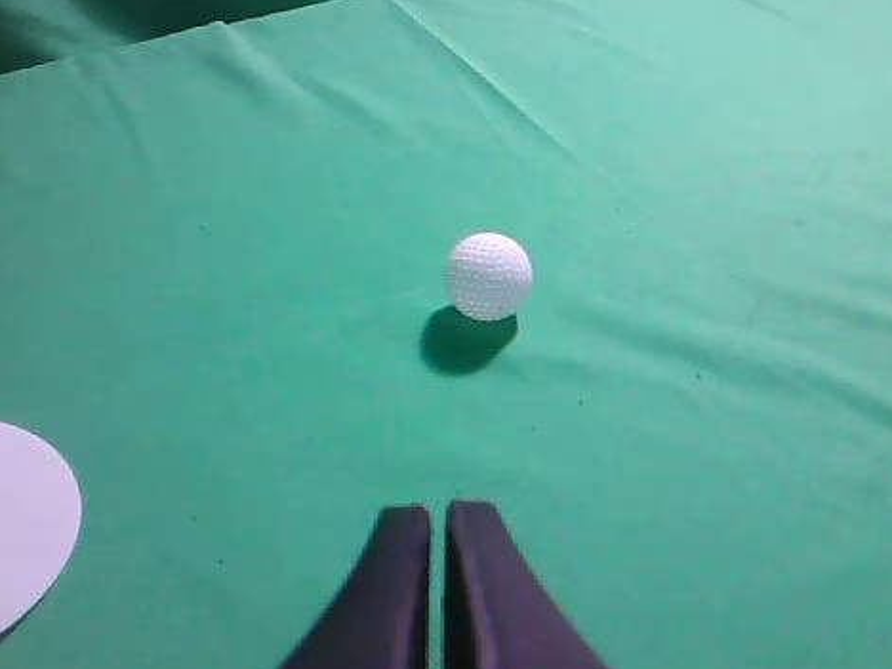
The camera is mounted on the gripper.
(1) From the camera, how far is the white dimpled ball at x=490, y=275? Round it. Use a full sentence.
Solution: Relative to the camera, the white dimpled ball at x=490, y=275 sits at a depth of 41 cm.
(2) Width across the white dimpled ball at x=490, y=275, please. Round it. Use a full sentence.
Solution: The width of the white dimpled ball at x=490, y=275 is 4 cm.
